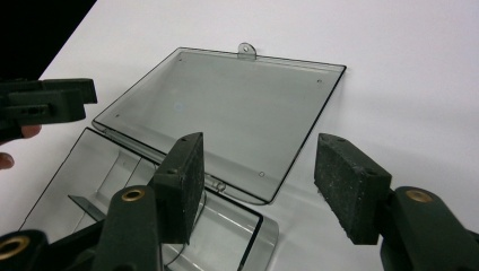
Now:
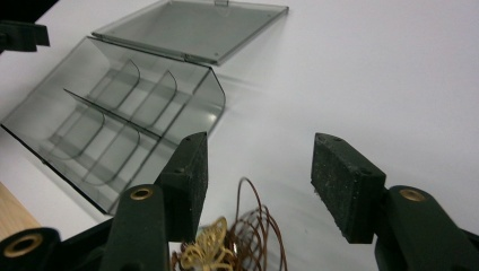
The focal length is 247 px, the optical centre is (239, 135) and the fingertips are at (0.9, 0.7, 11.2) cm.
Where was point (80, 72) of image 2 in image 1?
[83, 172]
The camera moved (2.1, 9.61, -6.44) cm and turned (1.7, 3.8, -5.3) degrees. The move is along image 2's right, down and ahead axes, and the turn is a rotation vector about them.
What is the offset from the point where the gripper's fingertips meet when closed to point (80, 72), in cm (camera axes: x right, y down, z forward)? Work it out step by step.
Match in image 1: (83, 172)
Lens distortion: small
Corrected for the turn = (83, 172) rotated by (-1.7, -3.8, 5.3) degrees = (55, 165)
Disparity in y = 165 − 72 = 93 px
Pixels from centre = 165 − 135 = 30 px
Depth = (focal length × move down − pixels from centre × move ahead) ÷ disparity = (247 × 9.61 − 30 × (-6.44)) ÷ 93 = (2373.67 − (-193.2)) ÷ 93 = 2566.87 ÷ 93 = 27.6 cm
Right of the camera = (x − centre x) × depth ÷ focal length = (80 − 239) × 27.6 ÷ 247 = -17.8 cm
Down from the camera = (y − centre y) × depth ÷ focal length = (72 − 135) × 27.6 ÷ 247 = -7.0 cm
From the fingertips = (right, down, depth) − fingertips = (-17.8, -7.0, 27.6) − (0.9, 0.7, 11.2) = (-18.7, -7.7, 16.4) cm
Between the fingers? no
